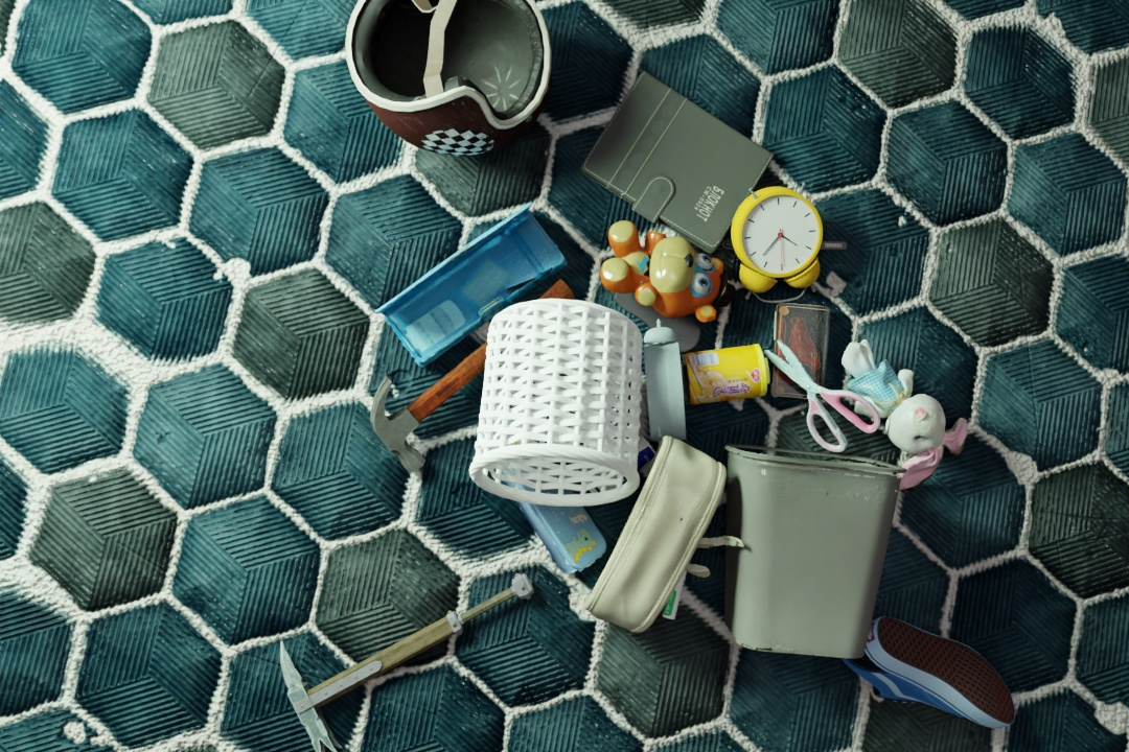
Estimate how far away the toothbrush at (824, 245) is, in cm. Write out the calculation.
Opposite edges: (728, 245), (848, 245)
Actual size across the view: about 15.8 cm
Size in the image = 848 - 728 = 120 px
Focal length: about 960 px
Depth = focal length * actual size / size in the image = 960 * 15.8 / 120 = 126.4 cm
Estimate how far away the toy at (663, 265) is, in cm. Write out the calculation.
Opposite edges: (604, 260), (723, 293)
Actual size across the view: about 15.6 cm
Size in the image = sqrt((723 - 604)^2 + (293 - 260)^2) = 123 px
Depth = focal length * actual size / size in the image = 960 * 15.6 / 123 = 121.8 cm
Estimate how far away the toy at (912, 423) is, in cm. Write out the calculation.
Opposite edges: (853, 341), (928, 477)
Actual size across the view: about 19.7 cm
Size in the image = sqrt((928 - 853)^2 + (477 - 341)^2) = 155 px
Depth = focal length * actual size / size in the image = 960 * 19.7 / 155 = 122.0 cm
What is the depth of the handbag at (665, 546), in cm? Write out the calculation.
Opposite edges: (713, 457), (630, 632)
Actual size across the view: about 22.8 cm
Size in the image = sqrt((713 - 630)^2 + (632 - 457)^2) = 194 px
Depth = focal length * actual size / size in the image = 960 * 22.8 / 194 = 112.8 cm
